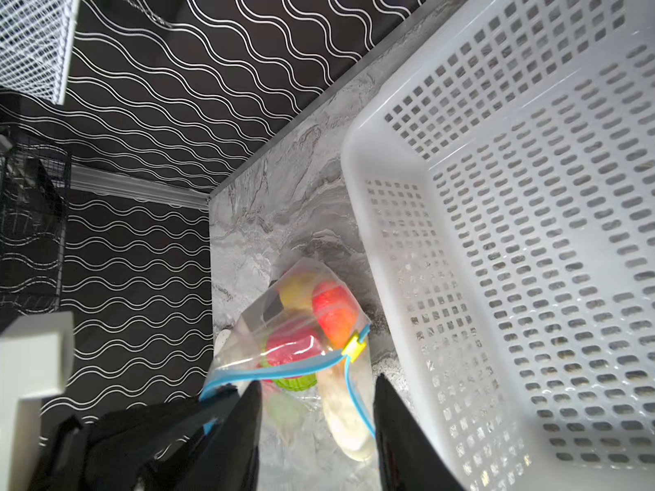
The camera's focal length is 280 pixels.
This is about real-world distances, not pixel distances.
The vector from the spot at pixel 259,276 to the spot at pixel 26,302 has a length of 41.6 cm.
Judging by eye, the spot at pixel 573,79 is 23.1 cm from the camera.
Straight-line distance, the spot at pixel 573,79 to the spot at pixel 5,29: 44.6 cm.
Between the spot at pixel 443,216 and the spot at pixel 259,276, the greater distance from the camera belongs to the spot at pixel 259,276.
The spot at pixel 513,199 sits 25.7 cm from the camera.
